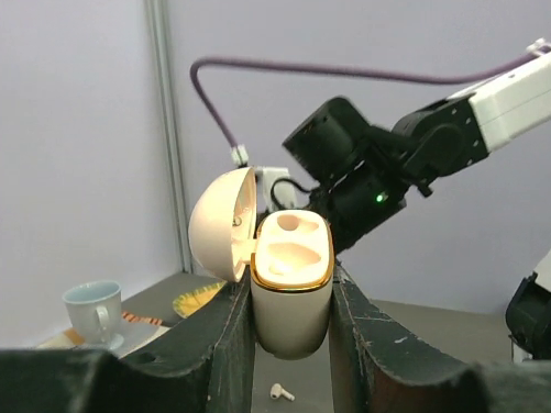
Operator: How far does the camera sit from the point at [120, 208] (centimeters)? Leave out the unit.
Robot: 89.9
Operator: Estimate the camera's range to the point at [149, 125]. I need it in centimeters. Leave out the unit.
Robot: 96.2
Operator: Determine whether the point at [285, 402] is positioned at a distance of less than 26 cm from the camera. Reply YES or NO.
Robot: NO
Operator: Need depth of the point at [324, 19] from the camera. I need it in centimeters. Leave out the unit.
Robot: 78.9
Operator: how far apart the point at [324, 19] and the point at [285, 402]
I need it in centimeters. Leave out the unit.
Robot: 64.7
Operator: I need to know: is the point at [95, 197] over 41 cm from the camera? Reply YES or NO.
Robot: YES
